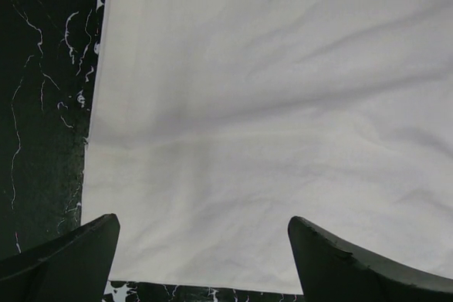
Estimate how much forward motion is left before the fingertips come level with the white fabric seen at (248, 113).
14.5 cm.
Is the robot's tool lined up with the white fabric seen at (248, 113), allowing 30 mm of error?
No.
